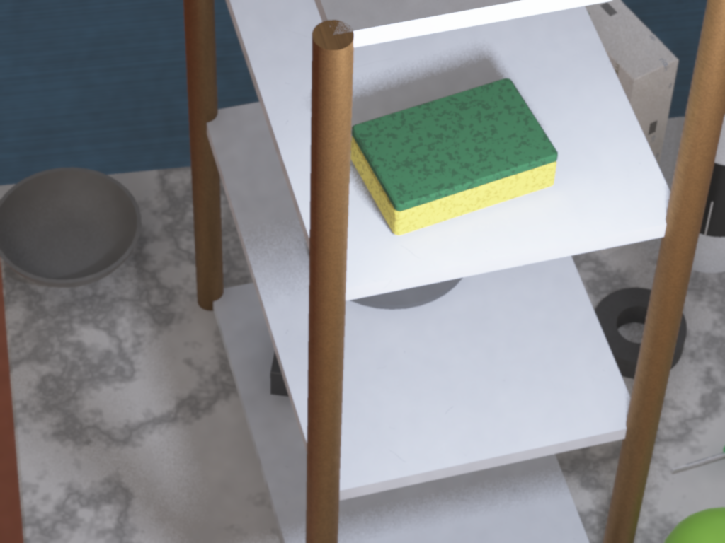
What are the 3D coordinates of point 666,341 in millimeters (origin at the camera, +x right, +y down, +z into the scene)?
(164, 38, 1307)

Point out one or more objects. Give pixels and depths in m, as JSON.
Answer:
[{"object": "sponge", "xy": [453, 156], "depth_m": 1.230}]

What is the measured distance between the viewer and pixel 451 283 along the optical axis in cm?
144.1

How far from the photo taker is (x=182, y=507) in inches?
61.90

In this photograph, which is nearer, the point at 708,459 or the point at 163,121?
the point at 708,459

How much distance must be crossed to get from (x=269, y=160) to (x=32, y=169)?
0.681 metres

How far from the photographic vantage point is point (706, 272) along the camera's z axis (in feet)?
5.592

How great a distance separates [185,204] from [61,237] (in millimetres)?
92

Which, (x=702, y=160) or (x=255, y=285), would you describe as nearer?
(x=702, y=160)

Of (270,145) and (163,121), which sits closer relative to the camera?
(270,145)

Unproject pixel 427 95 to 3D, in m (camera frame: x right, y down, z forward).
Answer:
(0.035, -0.094, 1.291)

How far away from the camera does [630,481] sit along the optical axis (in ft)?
4.642

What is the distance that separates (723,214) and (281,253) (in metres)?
0.356

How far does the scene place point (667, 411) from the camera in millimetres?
1629

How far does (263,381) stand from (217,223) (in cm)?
11.2

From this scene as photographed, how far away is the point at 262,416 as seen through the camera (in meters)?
1.606

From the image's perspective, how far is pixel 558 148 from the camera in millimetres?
1270

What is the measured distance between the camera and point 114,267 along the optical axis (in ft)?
5.435
